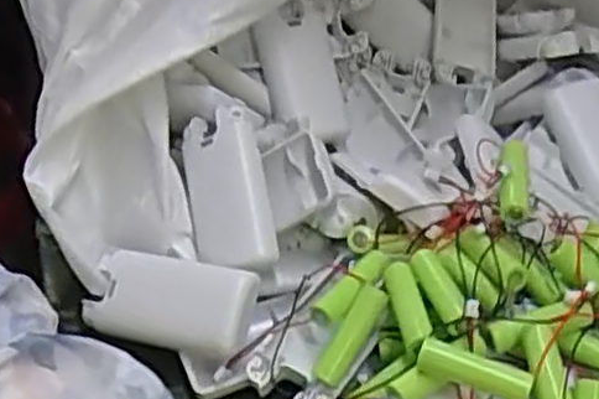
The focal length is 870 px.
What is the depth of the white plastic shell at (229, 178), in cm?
46.3
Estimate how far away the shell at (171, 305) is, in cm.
43.9
